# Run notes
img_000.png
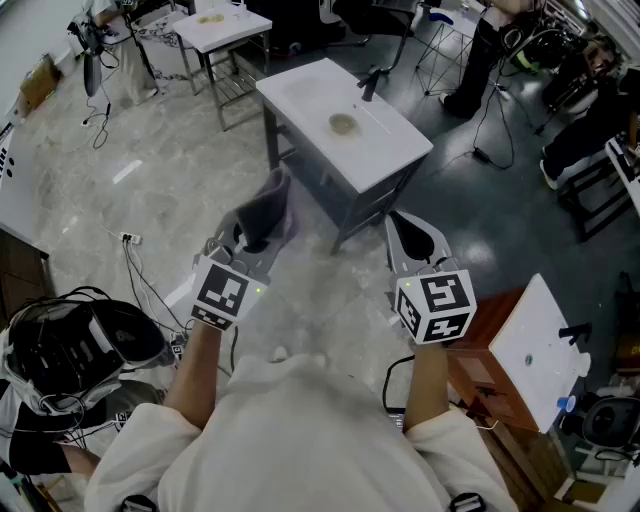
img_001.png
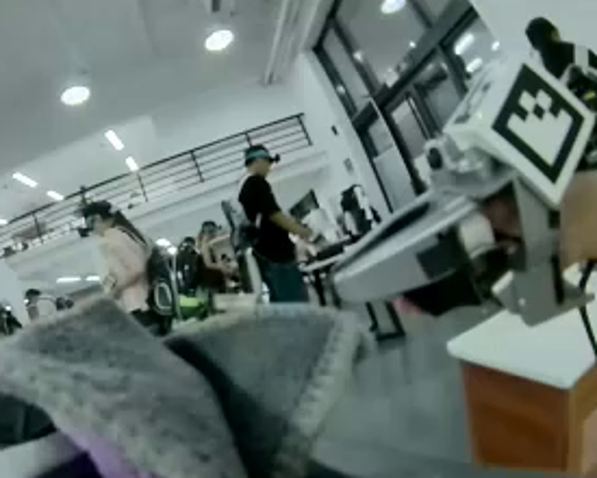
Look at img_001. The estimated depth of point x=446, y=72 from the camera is 4.2 meters.
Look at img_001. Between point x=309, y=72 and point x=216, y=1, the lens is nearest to point x=216, y=1.
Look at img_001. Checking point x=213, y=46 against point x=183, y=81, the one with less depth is point x=213, y=46.
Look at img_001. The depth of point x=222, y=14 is 5.8 meters.
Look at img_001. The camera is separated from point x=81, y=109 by 5.7 meters.
